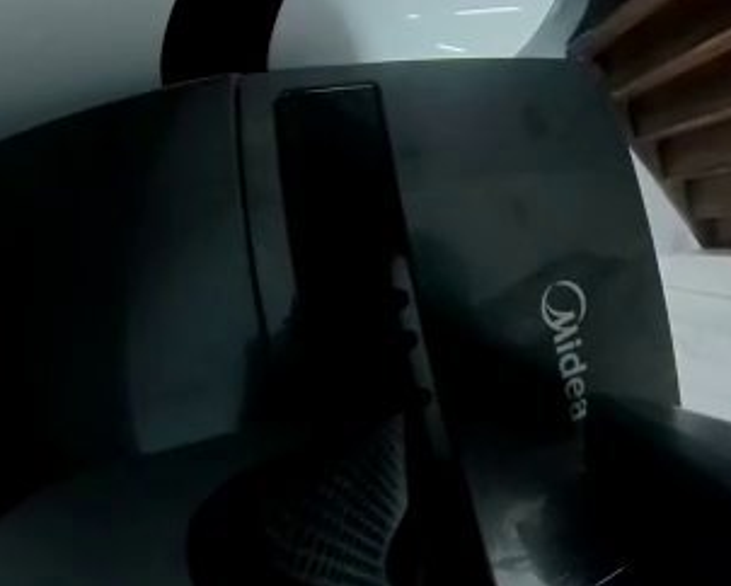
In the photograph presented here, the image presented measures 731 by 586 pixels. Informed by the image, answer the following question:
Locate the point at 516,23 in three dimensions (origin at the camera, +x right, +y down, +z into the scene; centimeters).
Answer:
(14.9, -29.9, 31.2)

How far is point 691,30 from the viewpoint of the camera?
744 mm

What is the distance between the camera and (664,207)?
1540 millimetres

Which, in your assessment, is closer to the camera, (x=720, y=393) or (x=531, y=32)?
(x=531, y=32)

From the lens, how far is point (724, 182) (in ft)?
3.87

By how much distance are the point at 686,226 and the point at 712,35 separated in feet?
4.08

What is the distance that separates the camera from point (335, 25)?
29.4cm

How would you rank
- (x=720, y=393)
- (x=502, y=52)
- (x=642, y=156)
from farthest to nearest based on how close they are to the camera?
1. (x=720, y=393)
2. (x=642, y=156)
3. (x=502, y=52)

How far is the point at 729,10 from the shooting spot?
560mm

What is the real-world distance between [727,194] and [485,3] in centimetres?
188.3

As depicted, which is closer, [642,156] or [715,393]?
[642,156]

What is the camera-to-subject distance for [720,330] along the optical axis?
5.464ft

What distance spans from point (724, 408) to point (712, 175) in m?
1.71

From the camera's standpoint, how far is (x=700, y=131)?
111.1 cm

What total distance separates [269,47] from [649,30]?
1.59 meters

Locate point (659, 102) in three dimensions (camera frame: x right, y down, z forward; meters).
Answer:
(1.313, -0.862, 1.165)

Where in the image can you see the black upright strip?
(361, 262)

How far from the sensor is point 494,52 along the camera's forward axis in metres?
0.36
